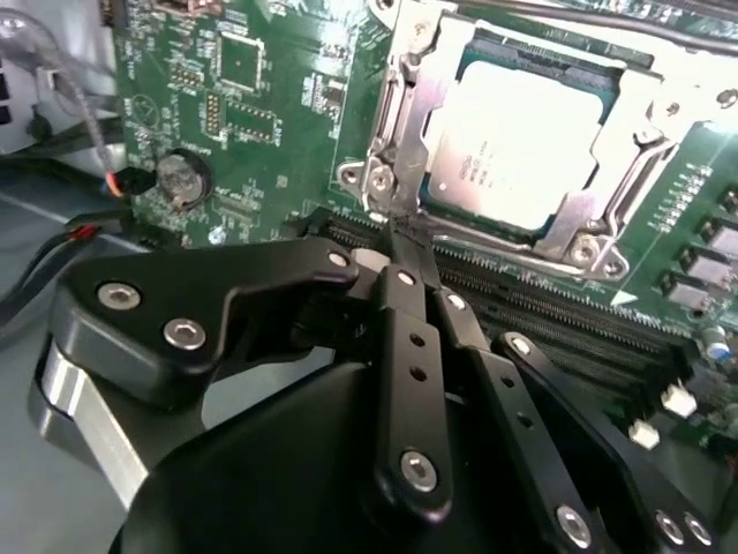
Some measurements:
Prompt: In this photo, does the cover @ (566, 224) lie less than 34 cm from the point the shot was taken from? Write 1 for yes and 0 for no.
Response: 1

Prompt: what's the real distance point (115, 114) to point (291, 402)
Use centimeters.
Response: 18.2 cm

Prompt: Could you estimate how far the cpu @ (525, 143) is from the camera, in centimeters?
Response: 13.0 cm

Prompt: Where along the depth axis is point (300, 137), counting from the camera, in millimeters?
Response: 159 mm

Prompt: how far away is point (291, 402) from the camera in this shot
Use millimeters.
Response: 74 mm

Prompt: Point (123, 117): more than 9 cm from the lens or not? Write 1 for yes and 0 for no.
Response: 1

